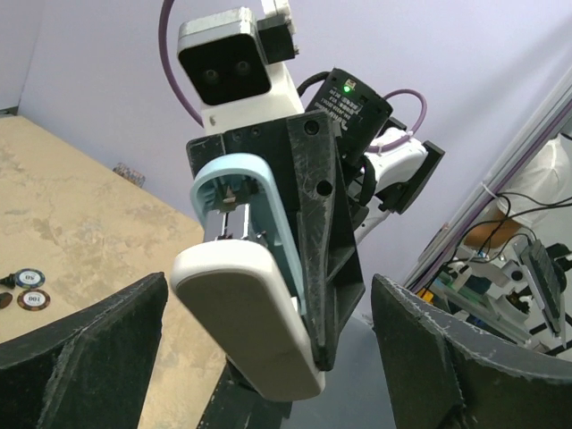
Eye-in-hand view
How far from the camera would you say the surface at x=34, y=286 is? around 55.8 cm
Is the surface at x=554, y=180 set back farther from the camera than the surface at x=110, y=385? Return a boolean. true
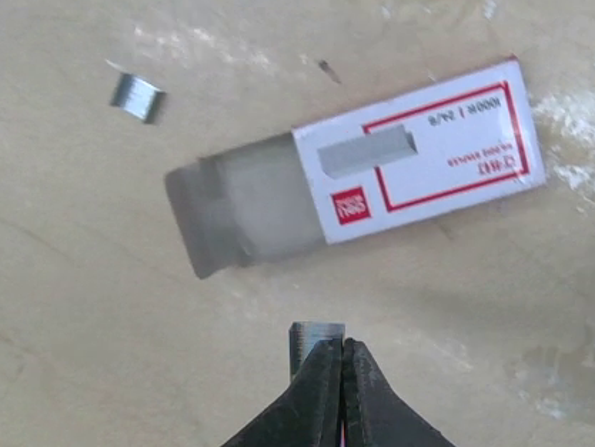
How far from the camera would you say the surface at x=76, y=443 is? around 24.3 cm
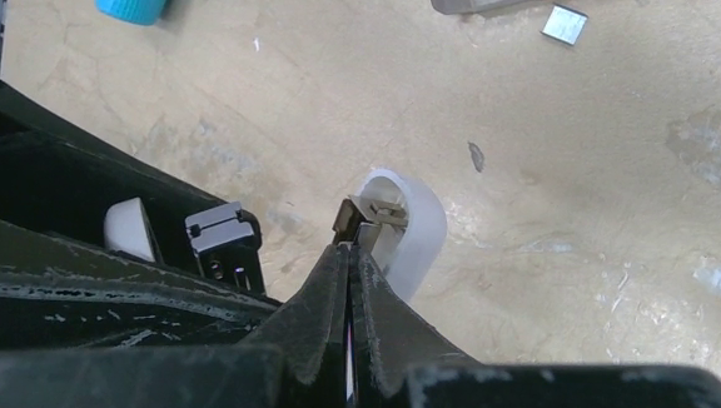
How far from the camera would you say the surface at x=135, y=288 is? around 10.1 cm
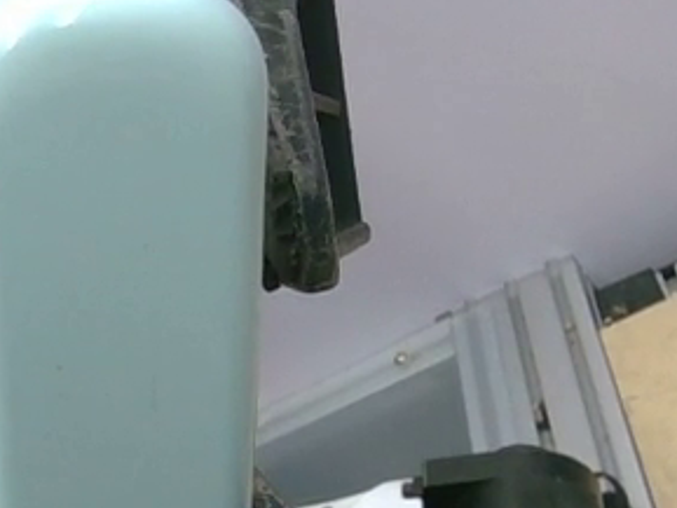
How far from the camera would you say the surface at x=324, y=296 is? around 71.0 cm
